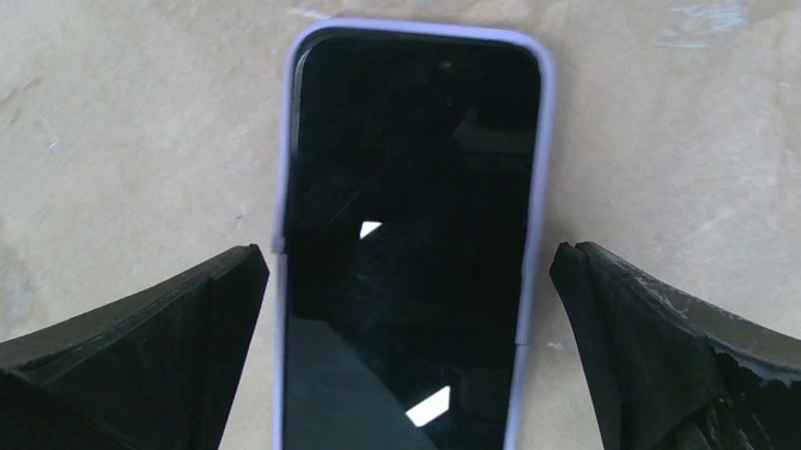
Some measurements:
Prompt: Tell me if the tool tip is pointed at the phone case at x=390, y=25 with no more than 1.8 cm of miss. Answer in JSON.
Response: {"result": false}

Prompt: If the hand keeps moving straight where it points, how far until the fingertips are level with the phone case at x=390, y=25 in centimetres? Answer in JSON.
Response: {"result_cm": 5}

